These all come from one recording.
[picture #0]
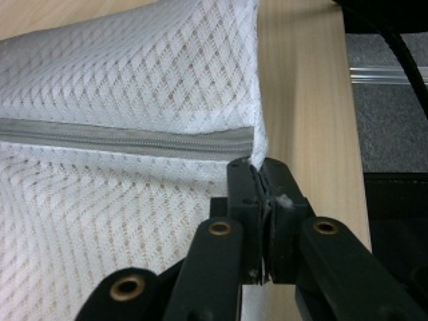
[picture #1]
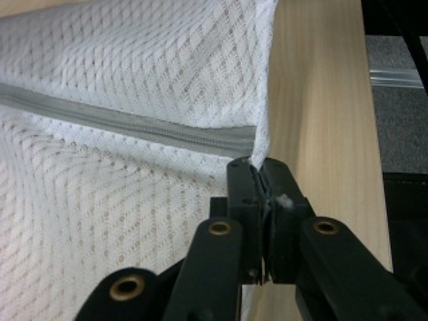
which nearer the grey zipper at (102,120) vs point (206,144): Point (206,144)
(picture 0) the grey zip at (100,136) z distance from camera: 17.1 cm
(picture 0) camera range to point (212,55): 14.9 cm
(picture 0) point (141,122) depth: 16.7 cm
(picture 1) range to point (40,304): 11.7 cm
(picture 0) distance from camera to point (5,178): 16.9 cm
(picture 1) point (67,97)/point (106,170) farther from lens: Point (67,97)
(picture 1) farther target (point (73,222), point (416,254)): Point (416,254)
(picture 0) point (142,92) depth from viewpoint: 16.4 cm
